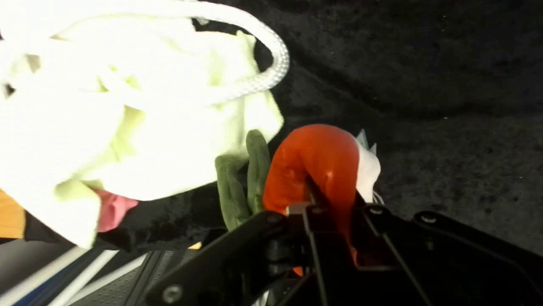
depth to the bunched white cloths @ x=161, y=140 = 26.9 cm
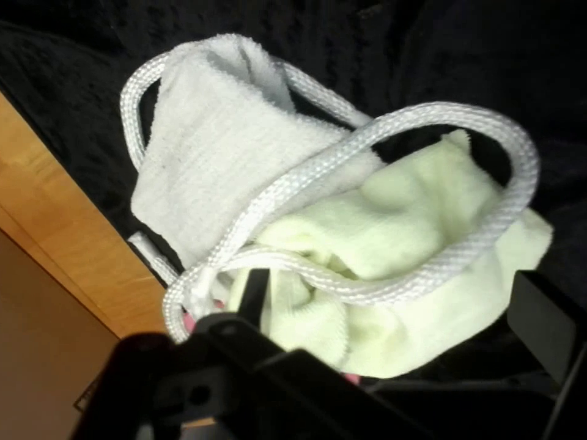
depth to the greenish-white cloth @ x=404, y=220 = 23.9 cm
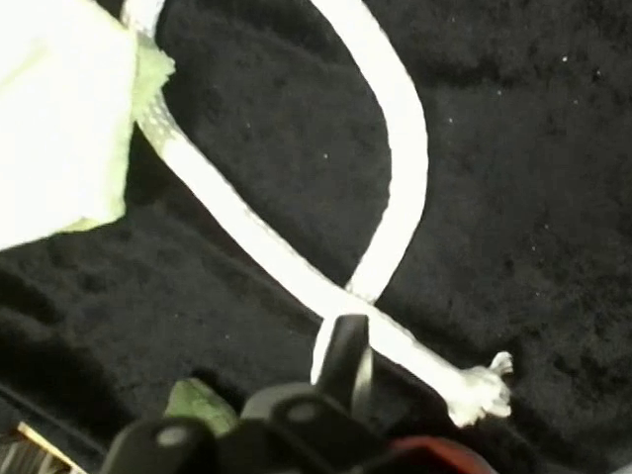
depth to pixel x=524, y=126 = 25.8 cm
